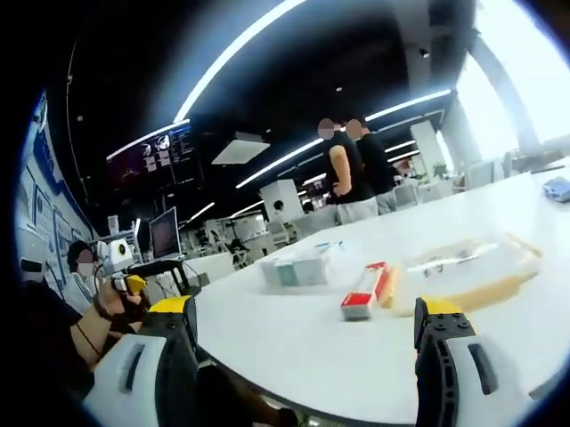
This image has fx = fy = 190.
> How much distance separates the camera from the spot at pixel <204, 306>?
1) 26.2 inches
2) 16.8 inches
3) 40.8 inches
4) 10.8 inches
2
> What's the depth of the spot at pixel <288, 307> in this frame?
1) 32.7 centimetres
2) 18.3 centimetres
1
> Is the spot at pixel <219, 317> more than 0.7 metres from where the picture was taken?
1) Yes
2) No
2
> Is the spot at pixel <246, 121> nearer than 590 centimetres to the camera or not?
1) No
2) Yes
2
